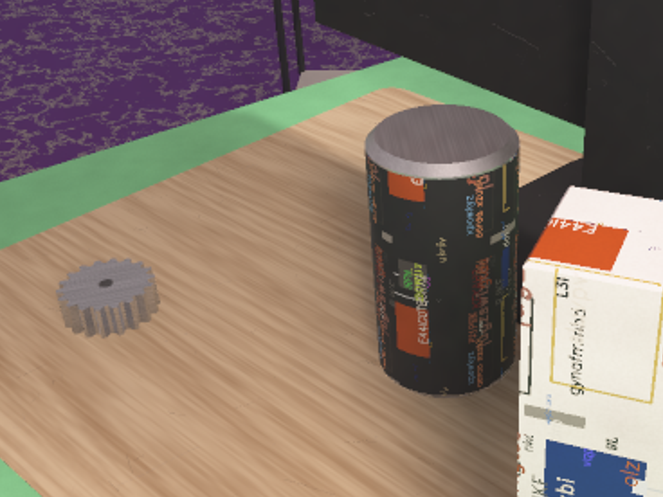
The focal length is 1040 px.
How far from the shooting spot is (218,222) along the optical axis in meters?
0.636

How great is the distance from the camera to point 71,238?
632mm

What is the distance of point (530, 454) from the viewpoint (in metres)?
0.243

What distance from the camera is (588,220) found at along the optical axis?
22.9 centimetres

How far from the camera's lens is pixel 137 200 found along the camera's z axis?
0.666 metres

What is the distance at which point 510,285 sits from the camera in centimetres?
46.0

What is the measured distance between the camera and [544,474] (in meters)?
0.244
